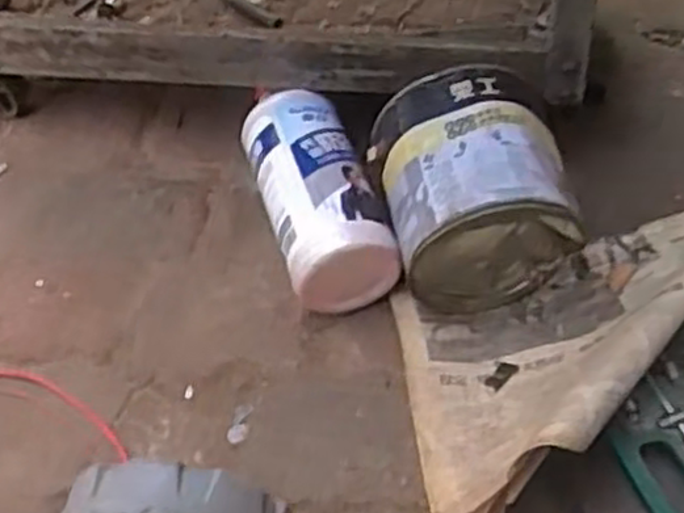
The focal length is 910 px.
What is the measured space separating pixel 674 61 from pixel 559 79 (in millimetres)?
288

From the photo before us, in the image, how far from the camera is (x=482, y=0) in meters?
0.91

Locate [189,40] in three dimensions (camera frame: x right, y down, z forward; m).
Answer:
(-0.140, -0.199, 0.841)

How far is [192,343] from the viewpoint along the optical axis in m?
0.80

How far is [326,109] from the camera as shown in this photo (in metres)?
0.86

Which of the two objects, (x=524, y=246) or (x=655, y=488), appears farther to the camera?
(x=524, y=246)

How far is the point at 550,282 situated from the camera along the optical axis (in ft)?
2.64

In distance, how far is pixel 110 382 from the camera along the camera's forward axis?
2.578ft

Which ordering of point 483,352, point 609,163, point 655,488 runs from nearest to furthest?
1. point 655,488
2. point 483,352
3. point 609,163

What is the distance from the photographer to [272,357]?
2.567 feet

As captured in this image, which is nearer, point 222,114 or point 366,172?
point 366,172

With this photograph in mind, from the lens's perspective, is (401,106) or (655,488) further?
(401,106)

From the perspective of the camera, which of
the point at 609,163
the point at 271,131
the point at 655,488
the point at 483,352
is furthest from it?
the point at 609,163

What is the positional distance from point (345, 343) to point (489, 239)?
15.3 cm

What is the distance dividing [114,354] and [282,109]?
0.876ft

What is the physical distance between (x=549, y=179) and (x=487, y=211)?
0.06m

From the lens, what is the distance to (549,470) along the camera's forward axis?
0.69 m

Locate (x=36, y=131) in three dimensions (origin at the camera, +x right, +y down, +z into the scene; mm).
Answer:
(-325, -133, 984)

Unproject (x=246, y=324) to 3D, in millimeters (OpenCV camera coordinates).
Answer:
(-84, 60, 806)

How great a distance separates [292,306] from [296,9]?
0.32 meters

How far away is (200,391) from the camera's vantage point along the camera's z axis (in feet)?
2.52

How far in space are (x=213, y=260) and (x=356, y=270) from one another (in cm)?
15.9

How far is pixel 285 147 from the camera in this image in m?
0.82
